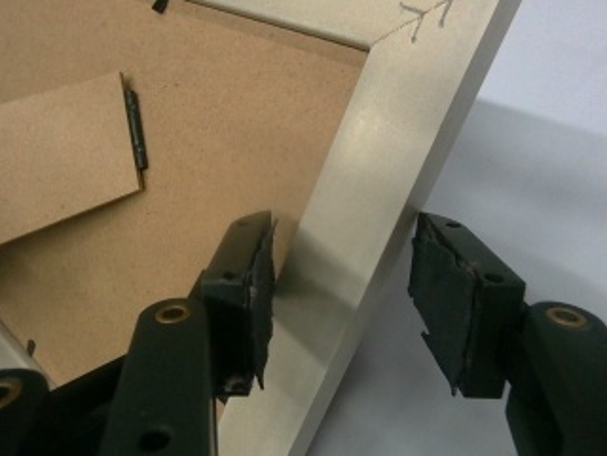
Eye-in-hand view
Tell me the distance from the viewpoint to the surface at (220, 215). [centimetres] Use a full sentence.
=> The surface at (220, 215) has a depth from the camera of 11.8 centimetres.
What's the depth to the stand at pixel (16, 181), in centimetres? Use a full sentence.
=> Measured from the camera, the stand at pixel (16, 181) is 14.1 centimetres away.
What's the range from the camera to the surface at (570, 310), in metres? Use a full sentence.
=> In this image, the depth of the surface at (570, 310) is roughly 0.067 metres.
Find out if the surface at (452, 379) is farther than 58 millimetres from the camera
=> yep
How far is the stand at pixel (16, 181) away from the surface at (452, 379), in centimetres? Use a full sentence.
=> The estimated distance from the surface at (452, 379) to the stand at pixel (16, 181) is 14.9 centimetres.
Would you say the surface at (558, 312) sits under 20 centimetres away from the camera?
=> yep
